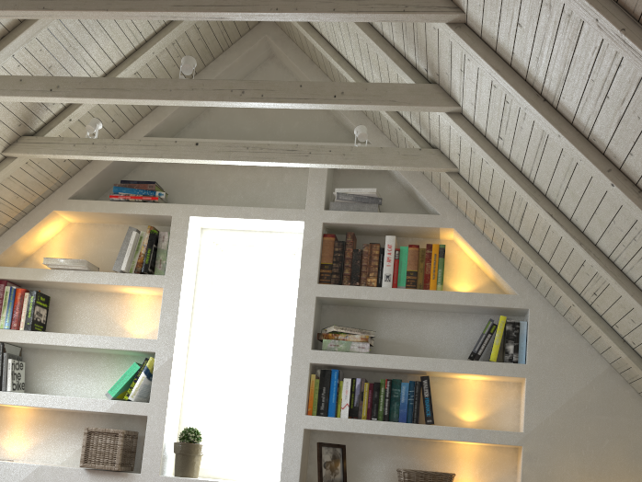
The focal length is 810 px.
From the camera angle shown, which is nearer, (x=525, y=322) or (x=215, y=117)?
(x=525, y=322)

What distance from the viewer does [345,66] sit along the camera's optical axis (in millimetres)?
3787

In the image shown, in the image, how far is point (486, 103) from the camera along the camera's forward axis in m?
2.73

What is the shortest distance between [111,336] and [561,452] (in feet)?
7.81

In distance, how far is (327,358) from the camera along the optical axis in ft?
12.8

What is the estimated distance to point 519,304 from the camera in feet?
12.6

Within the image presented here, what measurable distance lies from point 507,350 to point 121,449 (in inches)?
76.4

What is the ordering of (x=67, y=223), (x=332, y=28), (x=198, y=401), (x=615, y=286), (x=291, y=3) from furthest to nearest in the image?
(x=67, y=223)
(x=198, y=401)
(x=332, y=28)
(x=615, y=286)
(x=291, y=3)

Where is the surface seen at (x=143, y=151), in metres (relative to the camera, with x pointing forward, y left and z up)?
(3.77, 0.81, 0.40)

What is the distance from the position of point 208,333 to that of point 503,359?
5.14 ft

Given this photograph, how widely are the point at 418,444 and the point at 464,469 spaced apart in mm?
254

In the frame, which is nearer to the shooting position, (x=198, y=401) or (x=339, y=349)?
(x=339, y=349)

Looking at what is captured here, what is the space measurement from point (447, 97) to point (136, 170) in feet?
7.16

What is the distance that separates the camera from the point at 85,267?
166 inches

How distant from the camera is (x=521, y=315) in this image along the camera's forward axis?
399 centimetres

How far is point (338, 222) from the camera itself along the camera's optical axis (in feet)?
13.5

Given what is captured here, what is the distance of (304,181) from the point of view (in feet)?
14.5

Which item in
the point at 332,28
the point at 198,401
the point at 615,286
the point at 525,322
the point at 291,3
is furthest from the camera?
the point at 198,401

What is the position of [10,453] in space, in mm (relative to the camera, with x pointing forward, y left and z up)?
(4228, 1648, -1128)

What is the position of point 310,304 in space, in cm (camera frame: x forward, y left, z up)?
(400, 5, -32)

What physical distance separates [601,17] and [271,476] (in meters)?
2.92

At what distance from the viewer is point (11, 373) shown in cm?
417

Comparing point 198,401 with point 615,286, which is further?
point 198,401
